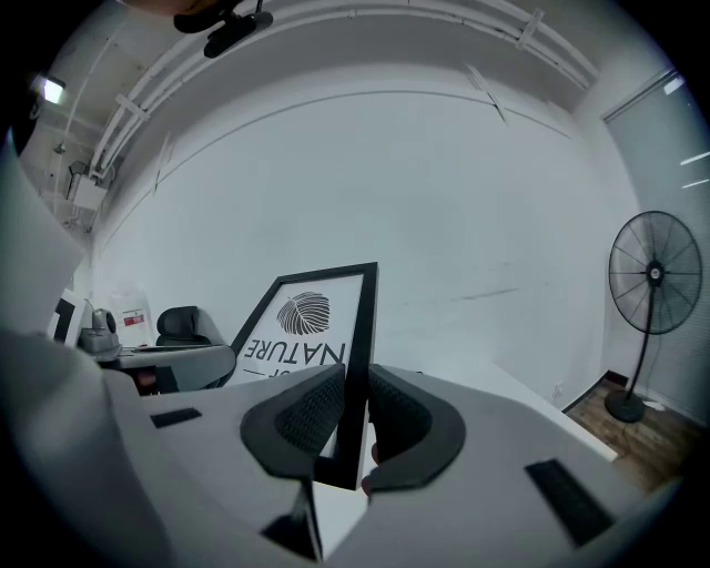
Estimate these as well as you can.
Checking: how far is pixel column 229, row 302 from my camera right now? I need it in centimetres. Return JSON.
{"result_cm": 67.0}
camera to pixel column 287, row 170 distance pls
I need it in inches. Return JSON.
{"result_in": 24.8}
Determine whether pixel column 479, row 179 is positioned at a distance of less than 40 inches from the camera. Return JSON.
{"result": true}
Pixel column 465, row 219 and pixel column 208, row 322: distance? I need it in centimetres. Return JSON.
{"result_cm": 128.9}
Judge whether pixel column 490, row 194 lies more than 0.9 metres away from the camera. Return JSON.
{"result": false}
